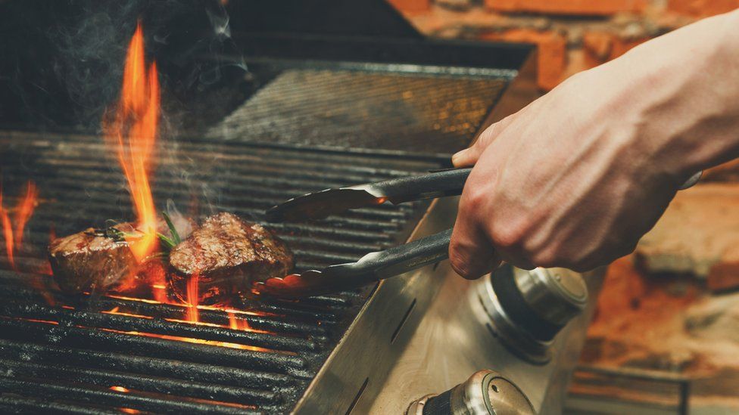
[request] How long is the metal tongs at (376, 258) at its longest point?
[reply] 27.4 centimetres
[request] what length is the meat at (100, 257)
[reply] 9.0 centimetres
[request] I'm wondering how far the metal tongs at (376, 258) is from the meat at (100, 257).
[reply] 17.1 centimetres
